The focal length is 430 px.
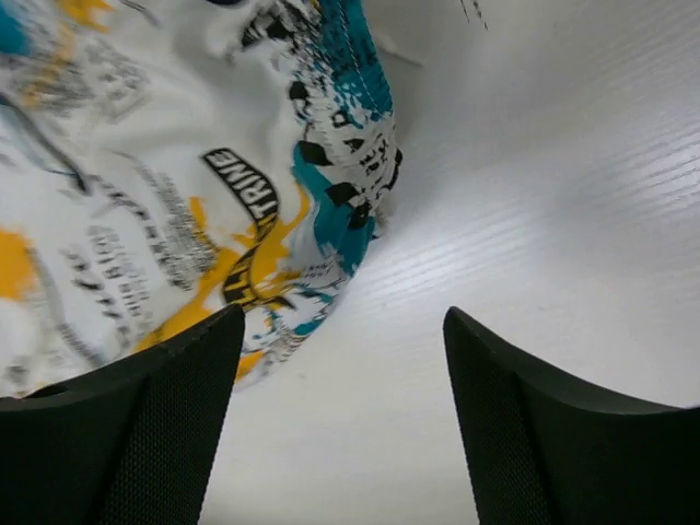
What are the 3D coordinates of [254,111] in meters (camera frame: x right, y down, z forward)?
(-0.038, -0.054, 0.154)

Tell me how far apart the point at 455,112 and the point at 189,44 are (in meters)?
0.101

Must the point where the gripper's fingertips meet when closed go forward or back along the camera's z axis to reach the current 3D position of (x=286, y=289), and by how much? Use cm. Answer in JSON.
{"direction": "forward", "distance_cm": 2.4}

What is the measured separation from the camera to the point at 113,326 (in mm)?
273

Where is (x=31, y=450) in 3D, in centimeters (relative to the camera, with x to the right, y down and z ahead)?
(-4.2, 2.4, 5.4)

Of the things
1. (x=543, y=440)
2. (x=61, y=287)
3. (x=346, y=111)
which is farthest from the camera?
(x=61, y=287)

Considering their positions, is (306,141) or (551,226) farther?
(551,226)

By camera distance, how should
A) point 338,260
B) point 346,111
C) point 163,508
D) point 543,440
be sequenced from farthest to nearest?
point 338,260 > point 346,111 > point 163,508 > point 543,440

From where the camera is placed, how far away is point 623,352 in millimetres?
207

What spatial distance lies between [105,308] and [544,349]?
0.260 m

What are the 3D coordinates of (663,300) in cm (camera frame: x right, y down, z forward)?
(13.4, 1.8, 18.8)

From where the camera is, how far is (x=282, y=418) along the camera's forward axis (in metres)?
0.318

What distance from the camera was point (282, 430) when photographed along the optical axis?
0.326 m

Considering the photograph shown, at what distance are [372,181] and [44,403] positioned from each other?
0.379 ft

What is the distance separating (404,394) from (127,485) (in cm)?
20.9

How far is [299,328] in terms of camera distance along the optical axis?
8.66 inches

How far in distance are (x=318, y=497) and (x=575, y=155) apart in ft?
1.096

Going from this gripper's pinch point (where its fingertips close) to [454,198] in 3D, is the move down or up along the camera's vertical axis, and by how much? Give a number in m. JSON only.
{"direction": "up", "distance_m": 0.046}

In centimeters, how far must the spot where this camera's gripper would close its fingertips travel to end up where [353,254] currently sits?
3.1

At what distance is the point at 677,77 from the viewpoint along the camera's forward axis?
0.145 meters

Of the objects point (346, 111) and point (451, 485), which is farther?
point (451, 485)

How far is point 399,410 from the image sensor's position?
0.906ft

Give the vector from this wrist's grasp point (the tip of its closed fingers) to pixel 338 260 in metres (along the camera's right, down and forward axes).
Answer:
(-0.002, -0.019, 0.016)

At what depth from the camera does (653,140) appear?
6.19 inches

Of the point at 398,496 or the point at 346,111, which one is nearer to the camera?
the point at 346,111

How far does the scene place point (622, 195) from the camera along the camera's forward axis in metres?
0.170

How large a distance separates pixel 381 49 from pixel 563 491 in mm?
158
